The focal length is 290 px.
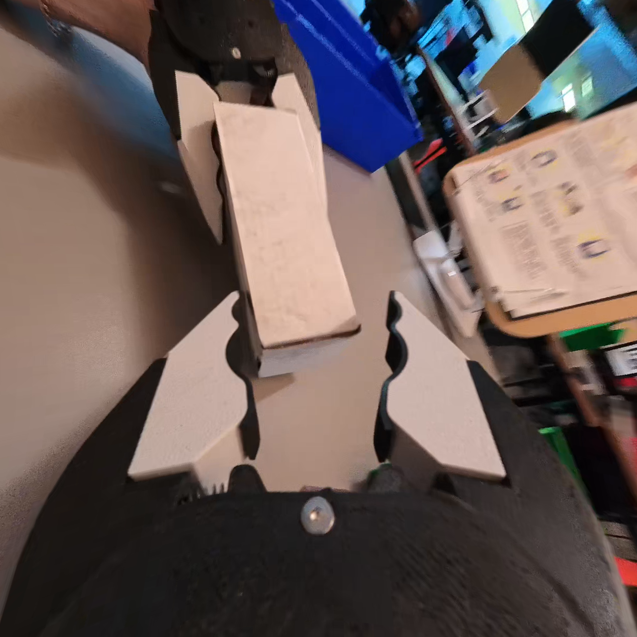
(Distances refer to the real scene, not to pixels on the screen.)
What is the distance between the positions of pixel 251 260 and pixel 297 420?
153mm

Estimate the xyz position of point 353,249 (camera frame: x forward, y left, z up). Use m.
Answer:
(0.406, -0.050, 0.099)

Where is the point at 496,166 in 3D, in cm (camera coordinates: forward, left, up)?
(50.3, -31.3, 26.8)

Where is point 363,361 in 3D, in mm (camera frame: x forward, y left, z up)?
(331, -51, -49)

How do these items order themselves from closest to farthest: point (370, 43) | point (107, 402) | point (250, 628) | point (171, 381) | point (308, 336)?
point (250, 628) < point (171, 381) < point (308, 336) < point (107, 402) < point (370, 43)

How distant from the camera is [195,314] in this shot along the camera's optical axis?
0.706 feet

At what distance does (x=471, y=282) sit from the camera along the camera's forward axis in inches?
121.45

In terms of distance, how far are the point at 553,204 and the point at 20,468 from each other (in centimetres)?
65.2

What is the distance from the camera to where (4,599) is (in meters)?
0.116

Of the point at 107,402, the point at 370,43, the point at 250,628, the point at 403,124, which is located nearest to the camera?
the point at 250,628

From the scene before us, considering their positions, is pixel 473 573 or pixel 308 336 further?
pixel 308 336

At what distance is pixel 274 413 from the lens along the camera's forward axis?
0.755ft

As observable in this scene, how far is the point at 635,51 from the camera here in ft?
15.163

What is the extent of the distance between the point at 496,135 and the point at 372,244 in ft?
7.192

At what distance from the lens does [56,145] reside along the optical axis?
0.628 feet

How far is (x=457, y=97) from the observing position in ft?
6.872

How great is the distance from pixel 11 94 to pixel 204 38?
13.3 cm

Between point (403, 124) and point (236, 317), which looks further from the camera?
point (403, 124)

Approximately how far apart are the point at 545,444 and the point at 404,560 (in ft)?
0.148

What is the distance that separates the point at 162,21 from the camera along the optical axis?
6.69 inches

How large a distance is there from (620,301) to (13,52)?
0.674m

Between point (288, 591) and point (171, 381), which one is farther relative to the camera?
point (171, 381)

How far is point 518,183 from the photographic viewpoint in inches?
18.94
